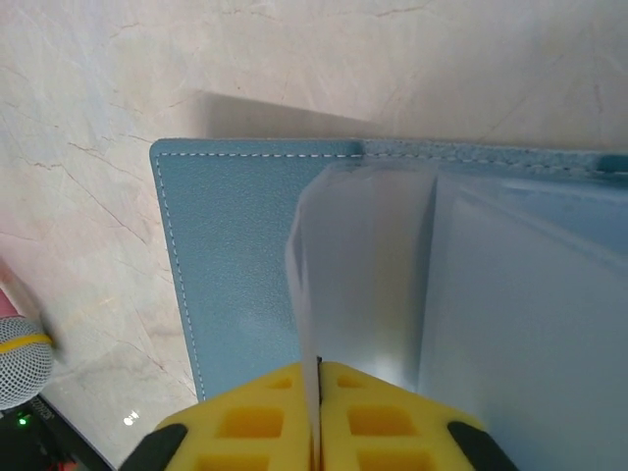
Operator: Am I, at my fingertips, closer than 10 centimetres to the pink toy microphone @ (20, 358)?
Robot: No
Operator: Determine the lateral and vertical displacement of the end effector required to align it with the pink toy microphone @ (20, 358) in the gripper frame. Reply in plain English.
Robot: Aligning the claw with the pink toy microphone @ (20, 358) in the end effector's frame takes 18.0 centimetres to the left and 9.9 centimetres down.
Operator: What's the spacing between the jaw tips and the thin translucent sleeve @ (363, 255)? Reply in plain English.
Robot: I estimate 3.3 centimetres.
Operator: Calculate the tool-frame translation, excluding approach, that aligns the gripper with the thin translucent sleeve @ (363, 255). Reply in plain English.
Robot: It's 1.1 centimetres to the right and 2.8 centimetres up in the gripper's frame.
